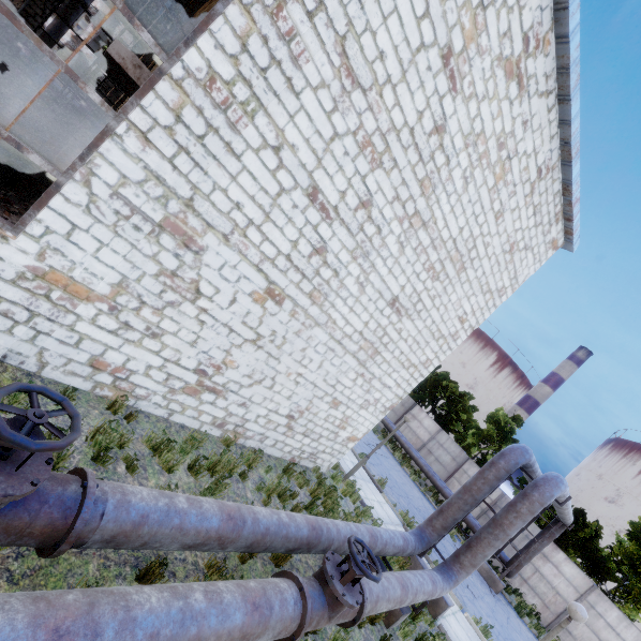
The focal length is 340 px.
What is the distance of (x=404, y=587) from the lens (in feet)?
22.0

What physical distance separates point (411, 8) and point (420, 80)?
1004 mm

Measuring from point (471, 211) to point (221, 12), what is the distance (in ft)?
21.2

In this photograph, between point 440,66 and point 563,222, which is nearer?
point 440,66

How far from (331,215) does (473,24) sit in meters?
3.94

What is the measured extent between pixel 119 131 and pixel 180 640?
5.54 metres

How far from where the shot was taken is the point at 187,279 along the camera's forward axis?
19.1 feet

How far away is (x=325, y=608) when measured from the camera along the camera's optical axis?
14.9 ft

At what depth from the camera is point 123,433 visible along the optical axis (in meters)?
5.45

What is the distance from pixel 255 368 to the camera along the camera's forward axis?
7664 millimetres

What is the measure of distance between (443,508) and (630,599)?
25120 millimetres

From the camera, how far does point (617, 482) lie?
71181 millimetres

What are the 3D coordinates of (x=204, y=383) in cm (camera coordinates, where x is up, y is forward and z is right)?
(-133, 718, -246)

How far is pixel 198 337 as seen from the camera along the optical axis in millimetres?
6535

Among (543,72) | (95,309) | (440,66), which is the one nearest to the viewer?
(95,309)

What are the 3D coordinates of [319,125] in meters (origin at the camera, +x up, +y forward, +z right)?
(3.15, 5.58, -0.02)

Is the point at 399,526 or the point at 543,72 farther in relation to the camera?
the point at 399,526

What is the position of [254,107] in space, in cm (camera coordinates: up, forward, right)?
(309, 499, -96)

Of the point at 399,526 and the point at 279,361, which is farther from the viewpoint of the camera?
the point at 399,526

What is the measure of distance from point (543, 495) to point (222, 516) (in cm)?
865

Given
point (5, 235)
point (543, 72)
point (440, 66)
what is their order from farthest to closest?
point (543, 72), point (440, 66), point (5, 235)

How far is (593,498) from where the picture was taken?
72.4m

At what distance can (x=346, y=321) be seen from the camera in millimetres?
8295
